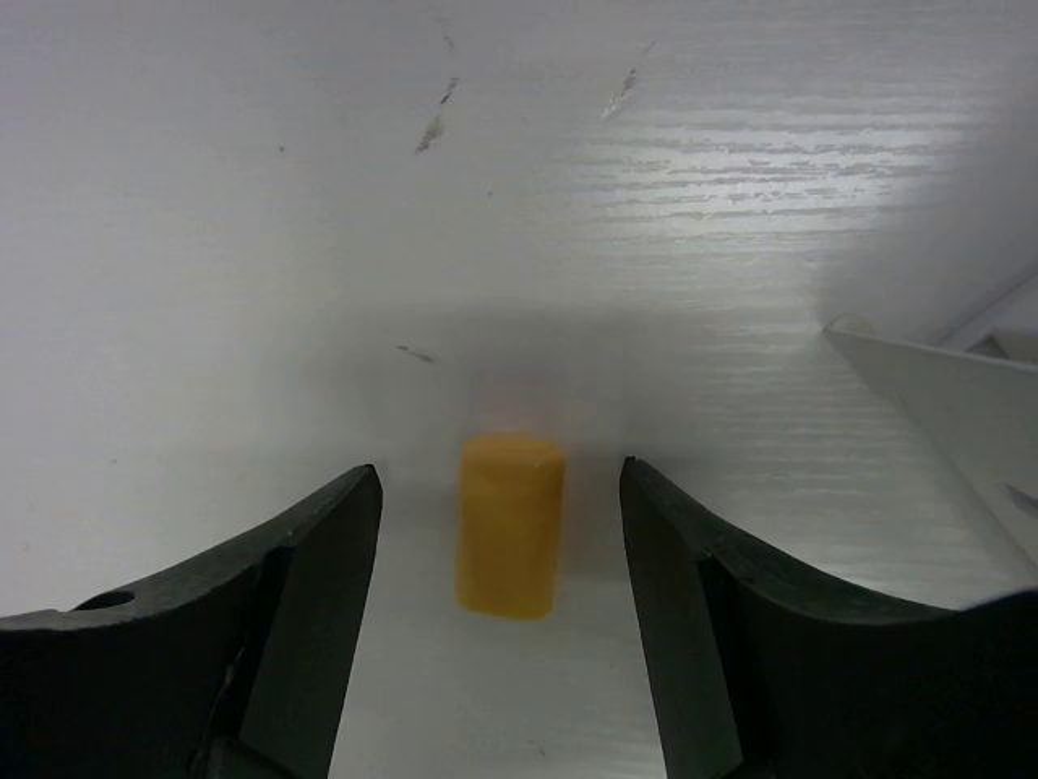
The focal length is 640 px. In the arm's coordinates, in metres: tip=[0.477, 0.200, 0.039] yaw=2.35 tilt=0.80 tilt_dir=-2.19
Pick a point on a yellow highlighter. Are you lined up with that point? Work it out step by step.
Yellow highlighter: pixel (513, 474)
Spot straight below the gripper: (499, 477)
Offset right in the image ≈ 0.004 m
Offset up in the image ≈ 0.001 m
Image right, in the arm's axes = (cos(yaw), sin(yaw)) = (cos(2.35), sin(2.35)) = (-0.703, 0.711)
Image up, in the arm's axes = (-sin(yaw), cos(yaw)) = (-0.711, -0.703)
Move = offset right × image right + offset up × image up = 0.004 × (-0.703, 0.711) + 0.001 × (-0.711, -0.703) = (-0.004, 0.002) m
Target = tip + move = (0.477, 0.200) + (-0.004, 0.002) = (0.473, 0.202) m
Distance to move = √((-0.004)² + 0.002²) = 0.004 m
Lined up (within 0.02 m)? 0.004 < 0.02, so yes
